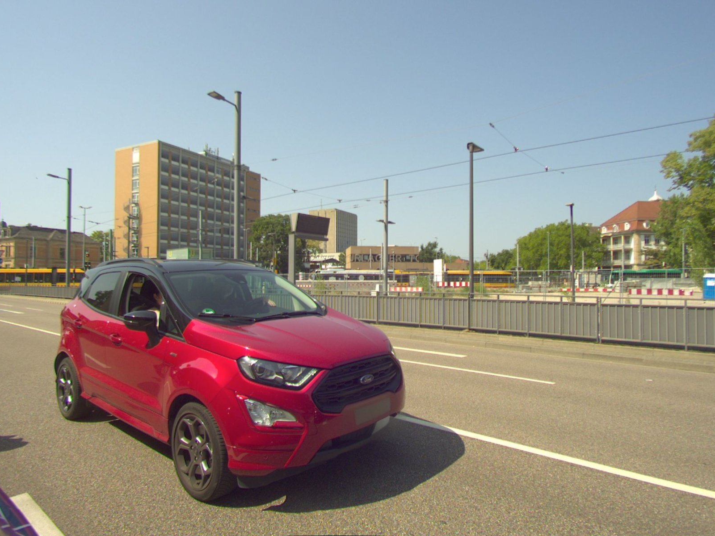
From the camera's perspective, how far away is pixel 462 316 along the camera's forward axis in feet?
36.9

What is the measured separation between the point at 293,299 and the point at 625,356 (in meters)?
7.13

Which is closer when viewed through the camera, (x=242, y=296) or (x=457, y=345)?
(x=242, y=296)

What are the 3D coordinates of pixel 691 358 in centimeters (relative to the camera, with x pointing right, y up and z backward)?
(597, -159, -825)

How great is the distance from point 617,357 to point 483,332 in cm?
316

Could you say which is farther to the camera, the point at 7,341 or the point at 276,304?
the point at 7,341

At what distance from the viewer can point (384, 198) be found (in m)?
25.9

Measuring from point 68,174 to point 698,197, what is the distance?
58.7 m

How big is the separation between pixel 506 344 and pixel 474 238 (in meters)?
2.70

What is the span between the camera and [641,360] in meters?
8.35

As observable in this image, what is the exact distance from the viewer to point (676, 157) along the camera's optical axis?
5284cm

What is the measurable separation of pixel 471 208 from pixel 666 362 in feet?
16.9

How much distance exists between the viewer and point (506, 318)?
34.7ft

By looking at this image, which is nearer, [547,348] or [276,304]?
[276,304]

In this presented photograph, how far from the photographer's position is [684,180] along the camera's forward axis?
168 feet

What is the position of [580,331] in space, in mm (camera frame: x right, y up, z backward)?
(4689, -1294, -9604)

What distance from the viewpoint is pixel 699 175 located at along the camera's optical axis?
50.9 metres

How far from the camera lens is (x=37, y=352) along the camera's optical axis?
8.67 m

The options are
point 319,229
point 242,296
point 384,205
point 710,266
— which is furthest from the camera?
point 710,266

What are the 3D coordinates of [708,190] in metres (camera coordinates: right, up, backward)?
(36.10, 7.74, -47.51)

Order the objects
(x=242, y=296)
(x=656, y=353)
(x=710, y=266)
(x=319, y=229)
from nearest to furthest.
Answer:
(x=242, y=296)
(x=656, y=353)
(x=319, y=229)
(x=710, y=266)

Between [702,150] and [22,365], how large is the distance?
206 ft

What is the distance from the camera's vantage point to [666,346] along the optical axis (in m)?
8.89
